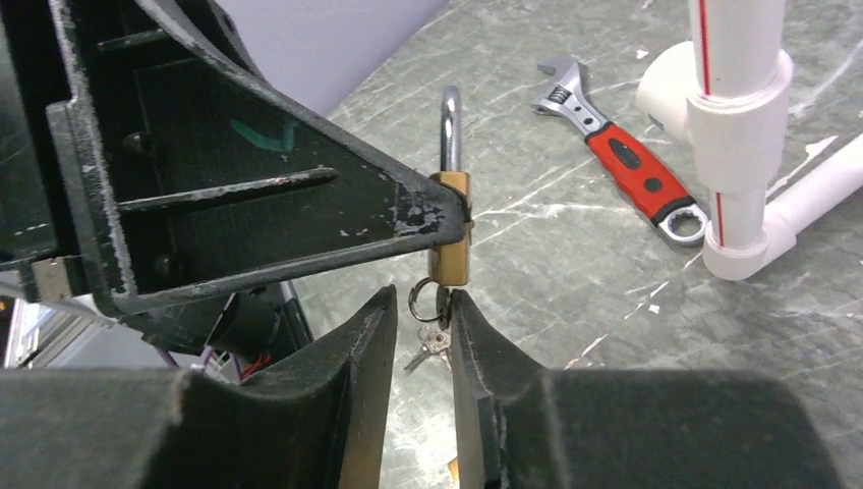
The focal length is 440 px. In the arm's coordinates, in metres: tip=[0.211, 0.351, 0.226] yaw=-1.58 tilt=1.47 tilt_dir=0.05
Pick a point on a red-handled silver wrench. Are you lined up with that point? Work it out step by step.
Red-handled silver wrench: pixel (622, 164)
Spot straight below the gripper: (422, 297)
Offset right in the image ≈ 0.072 m
Offset up in the image ≈ 0.188 m
Image right, in the arm's axes = (cos(yaw), sin(yaw)) = (cos(-1.58), sin(-1.58)) = (-0.009, -1.000)
Image up, in the arm's axes = (-sin(yaw), cos(yaw)) = (1.000, -0.009)
Move = offset right * image right + offset up * image up = 0.072 * (-0.009, -1.000) + 0.188 * (1.000, -0.009) = (0.187, -0.074) m
Target = tip + move = (0.211, 0.351) + (0.187, -0.074) = (0.398, 0.277) m
Distance to move = sqrt(0.187^2 + (-0.074)^2) = 0.201 m
Lined up (within 0.02 m)? 0.201 >= 0.02, so no
